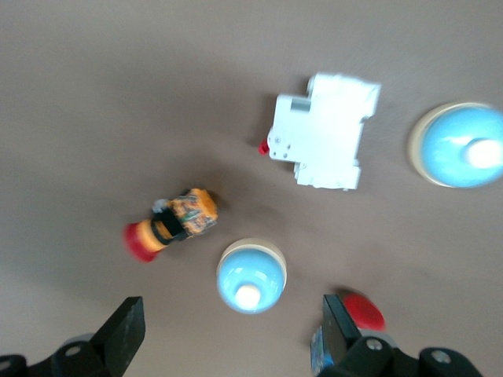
(1) Checking: how far is the white breaker from my camera right now? A rough figure will do.
Solution: Roughly 211 millimeters
(2) Tell me the width of the white breaker in the real world. A rough figure will do.
Solution: Roughly 61 millimeters
